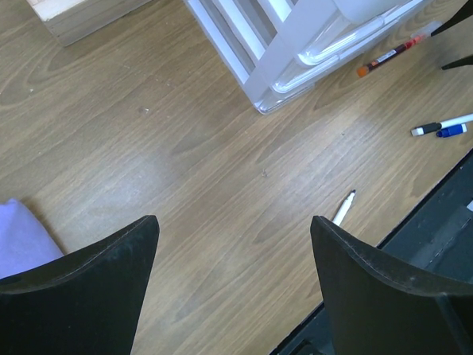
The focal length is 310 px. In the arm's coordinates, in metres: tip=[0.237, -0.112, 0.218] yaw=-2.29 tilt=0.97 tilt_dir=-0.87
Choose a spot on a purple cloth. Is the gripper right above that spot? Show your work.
Purple cloth: pixel (23, 245)
Spot straight below the gripper: (203, 214)
Offset right in the image ≈ -0.165 m
Offset up in the image ≈ -0.027 m
Image right, in the arm's axes = (cos(yaw), sin(yaw)) = (cos(-2.29), sin(-2.29)) = (-0.659, -0.752)
Image up, in the arm's axes = (-sin(yaw), cos(yaw)) = (0.752, -0.659)
Move = offset right × image right + offset up × image up = -0.165 × (-0.659, -0.752) + (-0.027) × (0.752, -0.659) = (0.088, 0.142) m
Goal = tip + move = (0.237, -0.112) + (0.088, 0.142) = (0.325, 0.030) m
Distance to move = √(0.088² + 0.142²) = 0.167 m
Lined up (within 0.02 m)? 0.167 ≥ 0.02, so no
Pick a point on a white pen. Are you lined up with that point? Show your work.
White pen: pixel (346, 205)
Spot straight below the gripper: (203, 214)
Offset right in the image ≈ 0.172 m
Offset up in the image ≈ 0.010 m
Image right, in the arm's axes = (cos(yaw), sin(yaw)) = (cos(-2.29), sin(-2.29)) = (-0.659, -0.752)
Image up, in the arm's axes = (-sin(yaw), cos(yaw)) = (0.752, -0.659)
Move = offset right × image right + offset up × image up = 0.172 × (-0.659, -0.752) + 0.010 × (0.752, -0.659) = (-0.106, -0.136) m
Goal = tip + move = (0.237, -0.112) + (-0.106, -0.136) = (0.131, -0.248) m
Distance to move = √((-0.106)² + (-0.136)²) = 0.172 m
Lined up (within 0.02 m)? 0.172 ≥ 0.02, so no
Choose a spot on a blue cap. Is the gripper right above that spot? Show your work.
Blue cap: pixel (457, 130)
Spot straight below the gripper: (203, 214)
Offset right in the image ≈ 0.335 m
Offset up in the image ≈ 0.111 m
Image right, in the arm's axes = (cos(yaw), sin(yaw)) = (cos(-2.29), sin(-2.29)) = (-0.659, -0.752)
Image up, in the arm's axes = (-sin(yaw), cos(yaw)) = (0.752, -0.659)
Move = offset right × image right + offset up × image up = 0.335 × (-0.659, -0.752) + 0.111 × (0.752, -0.659) = (-0.137, -0.325) m
Goal = tip + move = (0.237, -0.112) + (-0.137, -0.325) = (0.100, -0.437) m
Distance to move = √((-0.137)² + (-0.325)²) = 0.353 m
Lined up (within 0.02 m)? 0.353 ≥ 0.02, so no
